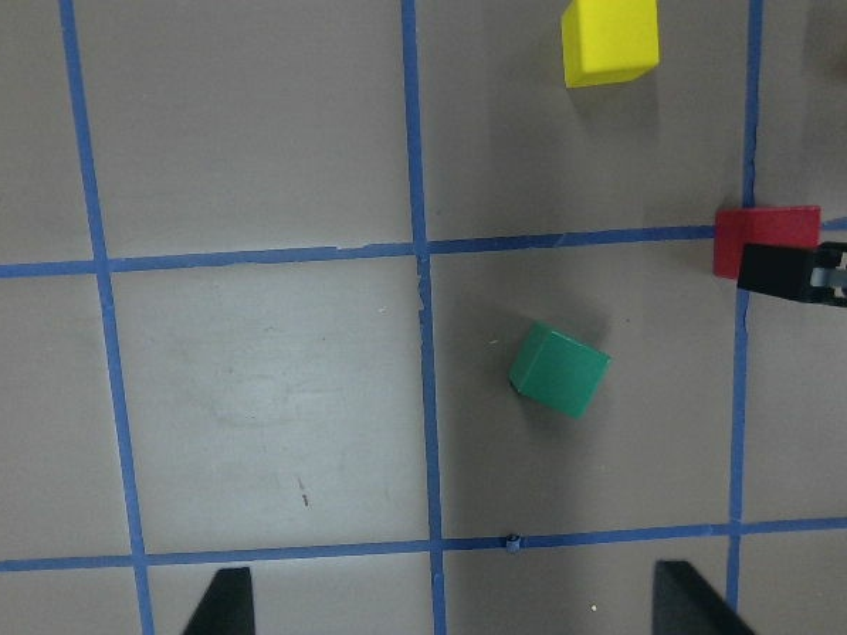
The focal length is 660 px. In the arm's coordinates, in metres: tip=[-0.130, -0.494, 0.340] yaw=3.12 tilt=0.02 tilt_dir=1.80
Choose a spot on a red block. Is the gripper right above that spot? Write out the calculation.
Red block: pixel (795, 227)
Where the gripper would land: (414, 359)
Error right in the picture: about 0.253 m
Error up in the picture: about 0.092 m
Picture right, in the arm's axes = (cos(yaw), sin(yaw)) = (cos(3.12), sin(3.12)) = (-1.000, 0.022)
Picture up, in the arm's axes = (-sin(yaw), cos(yaw)) = (-0.022, -1.000)
Move = error right * picture right + error up * picture up = 0.253 * (-1.000, 0.022) + 0.092 * (-0.022, -1.000) = (-0.255, -0.086) m
New position = tip + move = (-0.130, -0.494) + (-0.255, -0.086) = (-0.385, -0.580) m
Distance to move = sqrt((-0.255)^2 + (-0.086)^2) = 0.269 m
Lined up (within 0.02 m)? 0.269 >= 0.02, so no
